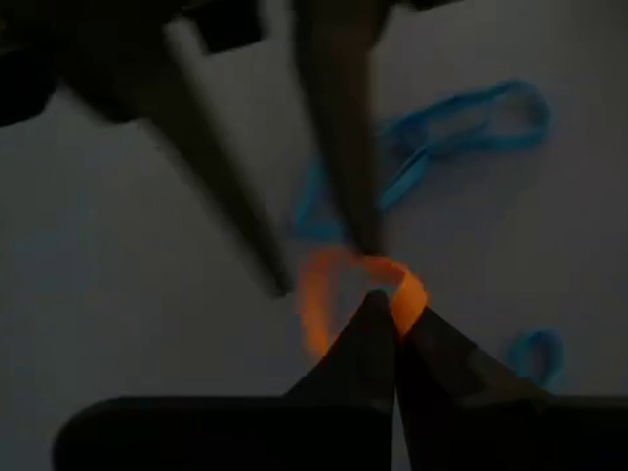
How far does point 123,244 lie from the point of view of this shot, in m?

0.204 m.

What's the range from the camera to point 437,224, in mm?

174 mm.

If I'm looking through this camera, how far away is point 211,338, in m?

0.171 m.

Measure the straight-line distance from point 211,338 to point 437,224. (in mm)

102 mm.

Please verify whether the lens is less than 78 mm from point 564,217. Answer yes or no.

No.

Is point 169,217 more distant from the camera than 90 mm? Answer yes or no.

Yes.

